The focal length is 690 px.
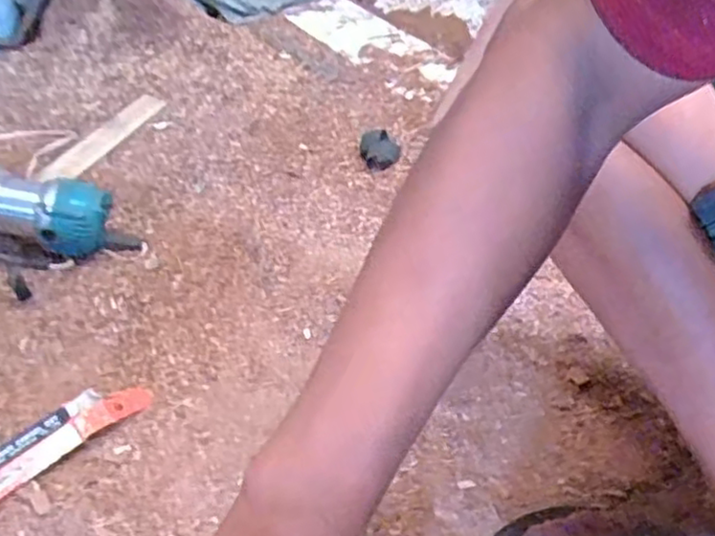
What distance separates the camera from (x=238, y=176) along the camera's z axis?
3.196 feet

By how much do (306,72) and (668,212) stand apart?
3.130ft

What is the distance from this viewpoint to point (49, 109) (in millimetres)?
1163

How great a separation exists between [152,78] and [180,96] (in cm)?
8.1

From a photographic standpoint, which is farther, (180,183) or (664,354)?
(180,183)

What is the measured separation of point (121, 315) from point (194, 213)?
0.688 ft

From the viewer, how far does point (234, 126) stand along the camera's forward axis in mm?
1105

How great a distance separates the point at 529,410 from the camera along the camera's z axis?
628 millimetres

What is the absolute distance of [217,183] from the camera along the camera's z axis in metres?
0.965

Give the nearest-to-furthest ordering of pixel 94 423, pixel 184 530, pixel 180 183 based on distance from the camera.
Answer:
pixel 184 530 → pixel 94 423 → pixel 180 183

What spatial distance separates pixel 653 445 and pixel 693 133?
308mm

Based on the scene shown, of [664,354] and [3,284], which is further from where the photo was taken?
[3,284]

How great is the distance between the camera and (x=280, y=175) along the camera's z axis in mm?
981

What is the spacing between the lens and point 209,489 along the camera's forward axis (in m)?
0.591

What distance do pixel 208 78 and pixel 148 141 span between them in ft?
0.733

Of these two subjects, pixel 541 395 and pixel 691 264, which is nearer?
pixel 691 264

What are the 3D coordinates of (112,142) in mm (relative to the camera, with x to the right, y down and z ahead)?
(-357, -184, 1034)

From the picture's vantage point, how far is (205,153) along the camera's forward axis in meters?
1.025

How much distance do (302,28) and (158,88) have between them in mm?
386

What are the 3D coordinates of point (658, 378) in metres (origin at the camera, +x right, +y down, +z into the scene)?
(0.194, 0.071, 0.434)

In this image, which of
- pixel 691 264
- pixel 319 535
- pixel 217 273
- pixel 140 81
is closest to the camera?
pixel 319 535

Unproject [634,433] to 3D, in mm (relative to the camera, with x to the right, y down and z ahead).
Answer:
(246, 147, 599)

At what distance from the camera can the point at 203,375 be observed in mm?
690
